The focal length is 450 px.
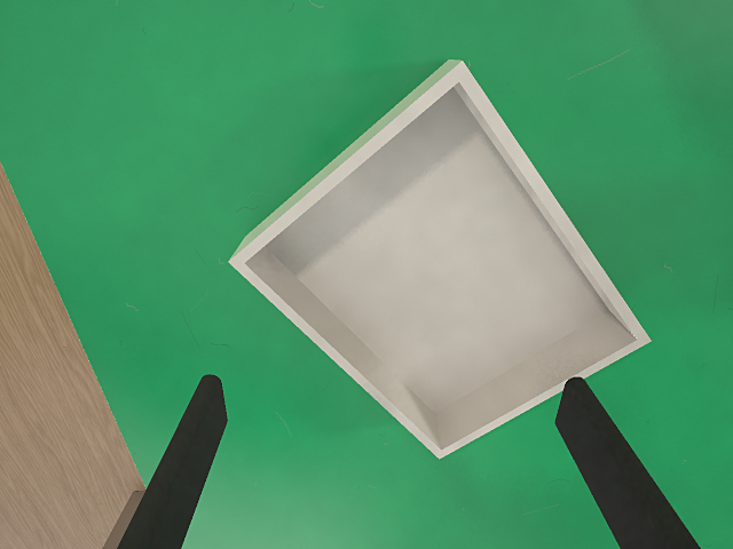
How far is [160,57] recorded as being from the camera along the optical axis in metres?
0.187

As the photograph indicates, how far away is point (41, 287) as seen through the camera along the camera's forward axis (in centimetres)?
92.5

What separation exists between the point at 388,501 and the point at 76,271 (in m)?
0.241

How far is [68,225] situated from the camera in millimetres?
220

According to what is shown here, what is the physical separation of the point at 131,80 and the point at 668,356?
0.305 metres

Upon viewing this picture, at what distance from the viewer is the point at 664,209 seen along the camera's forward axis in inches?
8.44

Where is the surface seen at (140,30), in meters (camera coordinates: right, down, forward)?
(-0.092, -0.100, 0.183)

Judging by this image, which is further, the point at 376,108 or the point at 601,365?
the point at 601,365

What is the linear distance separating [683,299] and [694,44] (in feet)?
0.406

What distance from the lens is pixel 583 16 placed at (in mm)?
179

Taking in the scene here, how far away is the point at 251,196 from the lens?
213mm

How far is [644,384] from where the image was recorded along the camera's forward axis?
0.262 meters

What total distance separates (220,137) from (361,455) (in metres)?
0.208

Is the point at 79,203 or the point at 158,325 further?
the point at 158,325

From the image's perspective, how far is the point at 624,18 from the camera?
179mm

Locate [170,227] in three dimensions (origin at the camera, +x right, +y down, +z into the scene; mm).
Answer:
(-97, -23, 220)

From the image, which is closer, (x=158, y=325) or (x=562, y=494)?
(x=158, y=325)
